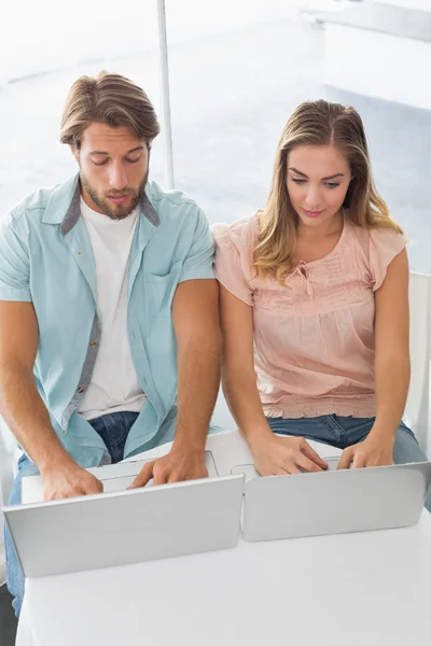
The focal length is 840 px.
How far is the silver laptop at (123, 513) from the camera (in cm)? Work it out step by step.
Opposite edges: (6, 528), (243, 492)
Physical size ≈ 34.1 cm
Size in pixels = √((243 - 6)² + (528 - 492)²) = 240 px
Distance = focal length × physical size / size in pixels = 840 × 34.1 / 240 = 119.3 cm
